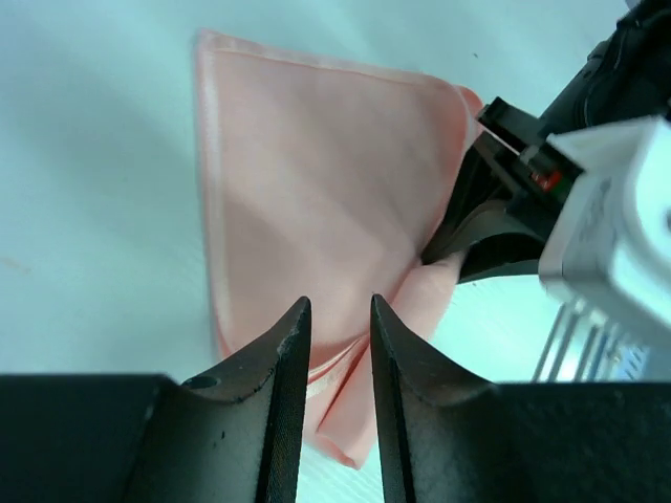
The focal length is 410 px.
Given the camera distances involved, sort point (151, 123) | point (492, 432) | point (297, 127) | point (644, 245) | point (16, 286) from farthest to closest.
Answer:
point (297, 127) > point (151, 123) > point (16, 286) > point (644, 245) > point (492, 432)

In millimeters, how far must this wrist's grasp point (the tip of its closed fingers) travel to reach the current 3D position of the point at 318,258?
88

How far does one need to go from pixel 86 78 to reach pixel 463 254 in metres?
0.223

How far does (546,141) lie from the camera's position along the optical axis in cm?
14.7

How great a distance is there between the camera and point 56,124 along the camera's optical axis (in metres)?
0.178

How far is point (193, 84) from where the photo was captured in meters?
0.210

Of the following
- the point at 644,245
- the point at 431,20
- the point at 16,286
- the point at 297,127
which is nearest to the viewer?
the point at 644,245

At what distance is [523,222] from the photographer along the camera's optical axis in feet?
0.515

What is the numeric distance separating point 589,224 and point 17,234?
208mm

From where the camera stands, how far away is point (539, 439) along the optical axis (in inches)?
1.22

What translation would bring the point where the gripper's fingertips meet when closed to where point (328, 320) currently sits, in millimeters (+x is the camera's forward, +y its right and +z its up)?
(84, -5, -19)

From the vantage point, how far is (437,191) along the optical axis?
0.287 m

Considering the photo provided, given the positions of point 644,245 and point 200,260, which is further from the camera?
point 200,260

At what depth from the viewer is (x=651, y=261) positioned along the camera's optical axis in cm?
9.5

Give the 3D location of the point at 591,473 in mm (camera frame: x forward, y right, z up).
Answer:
(29, 18, -16)

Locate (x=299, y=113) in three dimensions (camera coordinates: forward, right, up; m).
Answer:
(0.238, -0.024, 0.081)

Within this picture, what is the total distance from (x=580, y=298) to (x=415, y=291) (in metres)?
0.149

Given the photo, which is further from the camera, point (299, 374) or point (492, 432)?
point (299, 374)

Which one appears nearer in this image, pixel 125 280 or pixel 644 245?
pixel 644 245

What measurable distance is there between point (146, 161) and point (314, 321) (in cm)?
11.8

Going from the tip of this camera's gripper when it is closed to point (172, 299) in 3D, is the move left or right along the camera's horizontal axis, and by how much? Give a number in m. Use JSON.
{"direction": "left", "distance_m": 0.078}

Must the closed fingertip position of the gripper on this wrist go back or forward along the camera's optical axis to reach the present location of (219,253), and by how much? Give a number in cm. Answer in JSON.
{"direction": "forward", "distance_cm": 5.8}

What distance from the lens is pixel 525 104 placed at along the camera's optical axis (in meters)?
0.351

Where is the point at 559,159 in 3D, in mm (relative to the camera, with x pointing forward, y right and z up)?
(142, 76, 33)

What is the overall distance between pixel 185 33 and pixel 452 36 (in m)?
0.202

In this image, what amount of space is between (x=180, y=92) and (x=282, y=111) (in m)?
0.055

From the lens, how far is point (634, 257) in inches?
3.79
